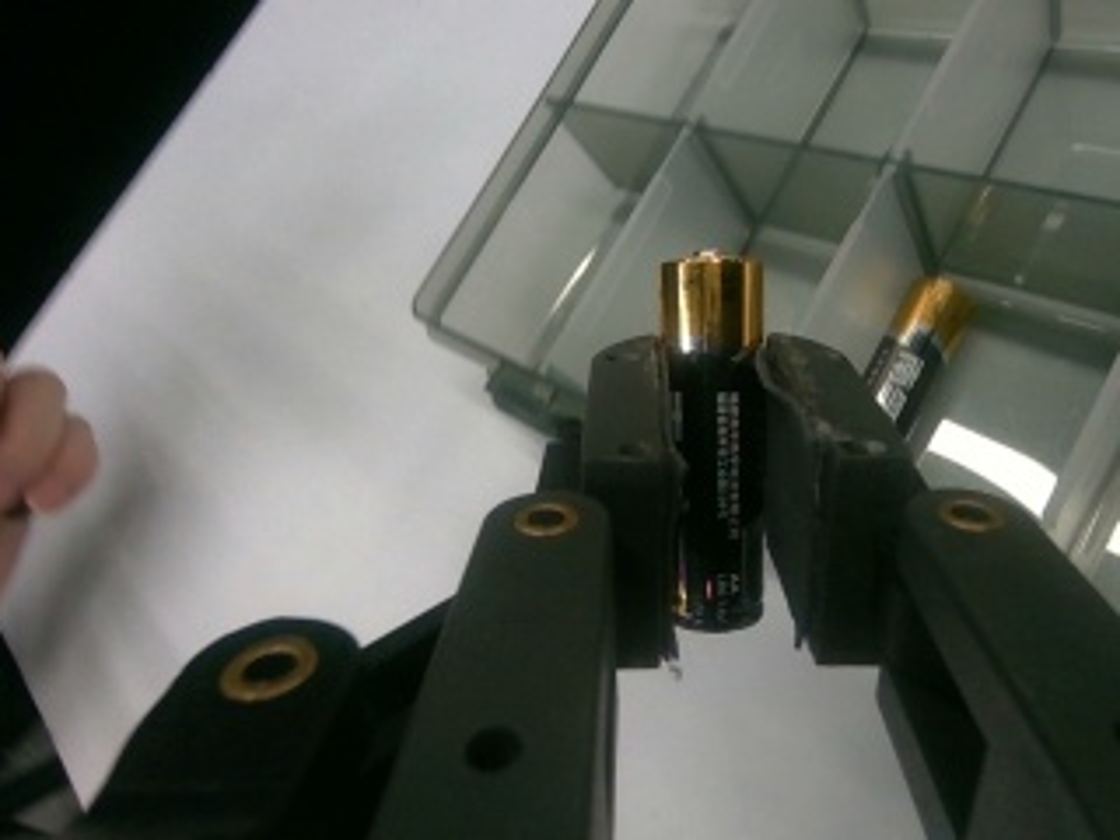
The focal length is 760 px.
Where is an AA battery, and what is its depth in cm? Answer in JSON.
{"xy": [712, 281], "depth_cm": 9.3}
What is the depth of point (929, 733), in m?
0.072
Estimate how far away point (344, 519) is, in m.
0.233
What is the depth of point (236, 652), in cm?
5.9
